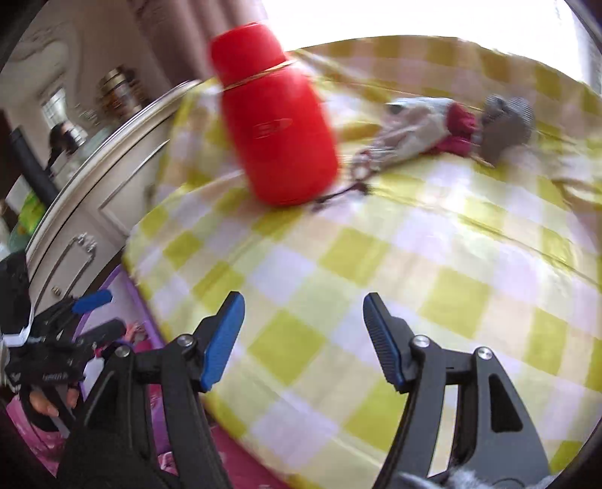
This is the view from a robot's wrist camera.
The camera sees the checked cover @ (376, 286) at a depth of 19.8 cm.
From the lens, the spot at pixel (239, 300) is about 11.0 cm away.
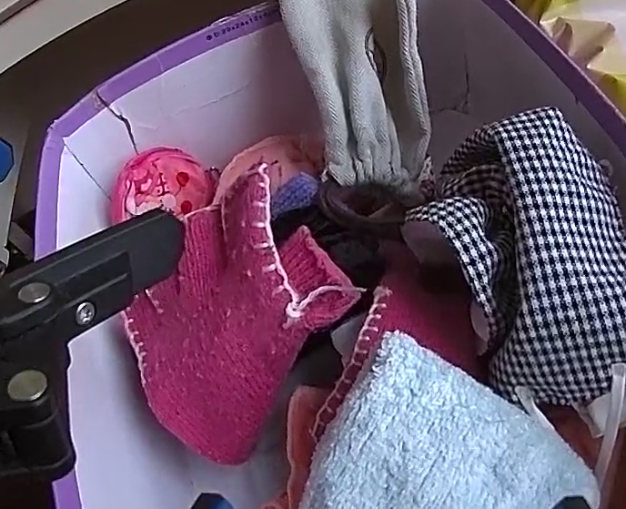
The camera sees the spot at pixel (248, 91) at a depth of 32.2 cm.
From the lens, the pink flowered pouch @ (158, 188) is about 31.5 cm away.
